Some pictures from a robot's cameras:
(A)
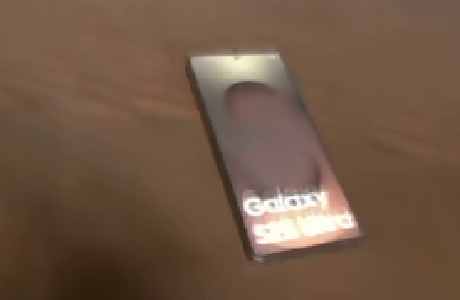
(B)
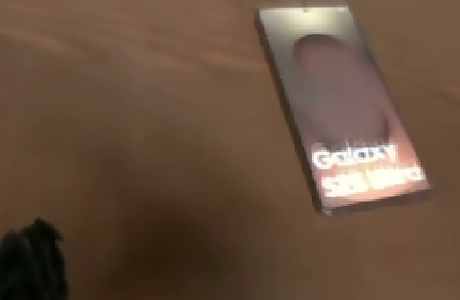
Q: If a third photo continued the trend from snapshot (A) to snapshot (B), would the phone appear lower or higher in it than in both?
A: Higher.
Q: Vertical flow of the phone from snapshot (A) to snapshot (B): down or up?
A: Up.
